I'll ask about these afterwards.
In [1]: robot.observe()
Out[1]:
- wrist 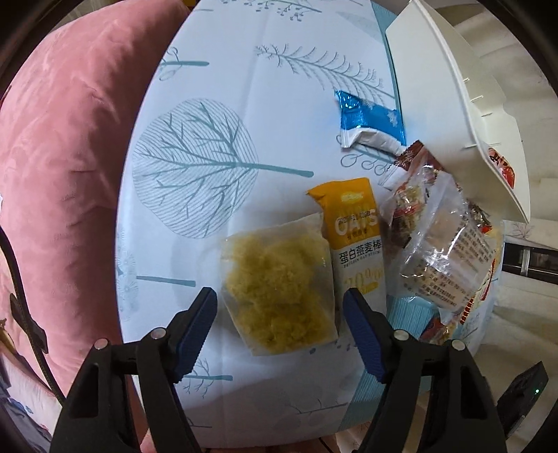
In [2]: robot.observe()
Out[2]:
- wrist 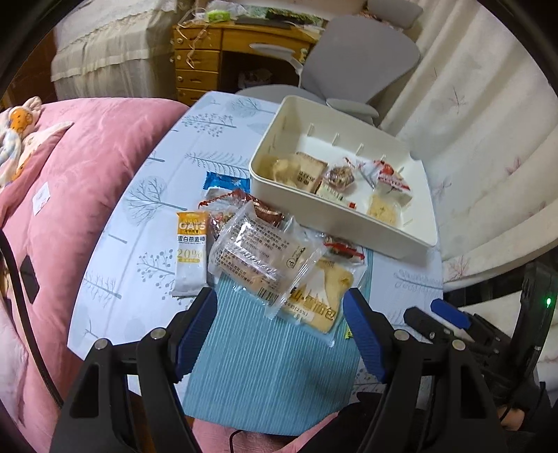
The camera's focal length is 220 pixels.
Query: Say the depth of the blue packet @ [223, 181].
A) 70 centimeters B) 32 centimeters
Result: B) 32 centimeters
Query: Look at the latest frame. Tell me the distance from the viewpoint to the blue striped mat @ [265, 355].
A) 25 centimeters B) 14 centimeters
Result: A) 25 centimeters
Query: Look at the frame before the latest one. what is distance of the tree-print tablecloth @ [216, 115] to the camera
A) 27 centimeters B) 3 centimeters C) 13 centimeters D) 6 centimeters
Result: C) 13 centimeters
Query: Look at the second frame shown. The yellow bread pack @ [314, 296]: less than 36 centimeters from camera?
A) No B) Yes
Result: B) Yes
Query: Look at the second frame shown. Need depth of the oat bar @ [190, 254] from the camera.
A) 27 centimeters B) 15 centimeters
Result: A) 27 centimeters
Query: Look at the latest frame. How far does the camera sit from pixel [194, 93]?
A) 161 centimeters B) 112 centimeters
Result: B) 112 centimeters
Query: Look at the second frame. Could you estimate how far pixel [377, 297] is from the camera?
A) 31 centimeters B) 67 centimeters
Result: A) 31 centimeters
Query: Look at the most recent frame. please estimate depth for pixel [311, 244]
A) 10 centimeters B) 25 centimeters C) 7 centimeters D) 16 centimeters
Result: B) 25 centimeters
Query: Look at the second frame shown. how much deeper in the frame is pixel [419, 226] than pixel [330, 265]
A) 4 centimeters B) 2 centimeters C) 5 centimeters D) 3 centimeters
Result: C) 5 centimeters
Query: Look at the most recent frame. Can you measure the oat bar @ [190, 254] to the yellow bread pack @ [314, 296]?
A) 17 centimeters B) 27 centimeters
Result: A) 17 centimeters
